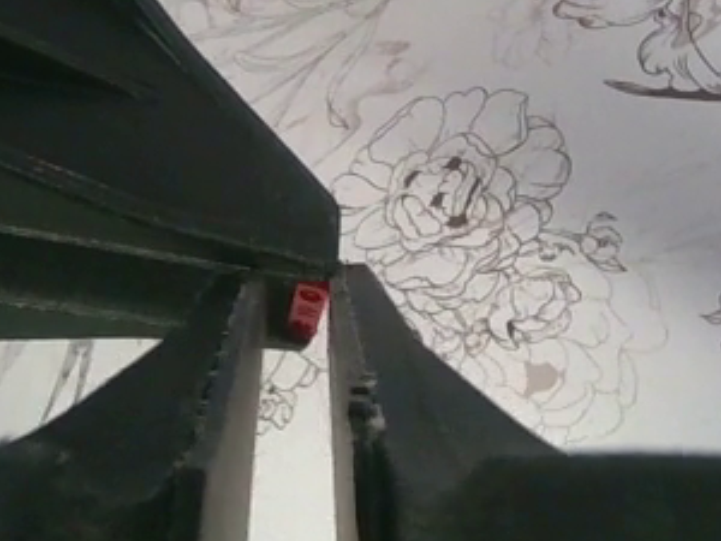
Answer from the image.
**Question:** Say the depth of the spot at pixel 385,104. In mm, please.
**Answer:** 421 millimeters

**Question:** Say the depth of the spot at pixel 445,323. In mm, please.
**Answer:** 340 millimeters

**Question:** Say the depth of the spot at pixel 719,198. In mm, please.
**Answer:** 305 millimeters

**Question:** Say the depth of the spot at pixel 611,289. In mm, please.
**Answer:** 310 millimeters

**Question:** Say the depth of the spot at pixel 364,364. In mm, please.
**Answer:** 102 millimeters

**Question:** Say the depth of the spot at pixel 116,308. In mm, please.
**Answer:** 150 millimeters

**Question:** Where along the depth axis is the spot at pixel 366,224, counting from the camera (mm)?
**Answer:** 388 millimeters

